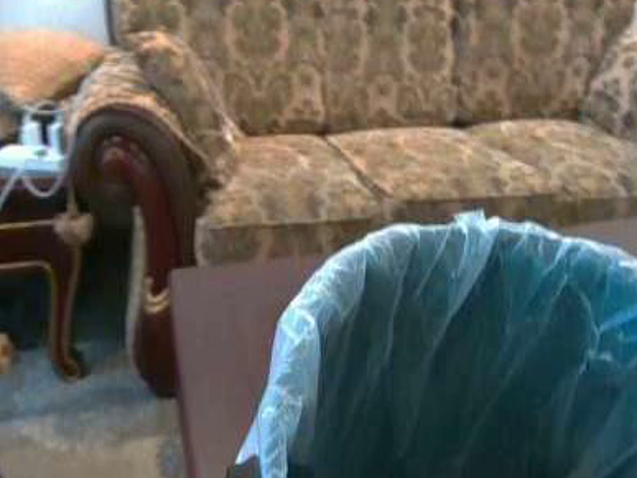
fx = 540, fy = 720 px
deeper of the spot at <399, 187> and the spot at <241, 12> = The spot at <241, 12>
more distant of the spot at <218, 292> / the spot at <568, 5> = The spot at <568, 5>
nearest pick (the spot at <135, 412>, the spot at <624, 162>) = The spot at <135, 412>
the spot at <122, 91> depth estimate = 136 centimetres
